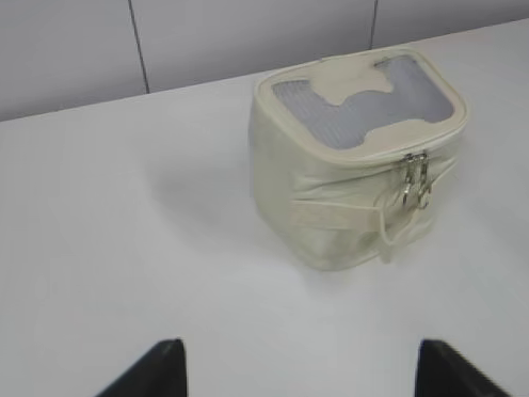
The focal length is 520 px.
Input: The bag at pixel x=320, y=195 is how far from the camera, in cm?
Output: about 43.0 cm
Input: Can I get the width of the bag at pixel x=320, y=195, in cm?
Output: about 19.4 cm
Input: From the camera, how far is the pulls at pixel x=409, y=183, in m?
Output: about 0.444 m
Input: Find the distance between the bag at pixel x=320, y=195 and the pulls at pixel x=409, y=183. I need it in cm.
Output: about 7.8 cm
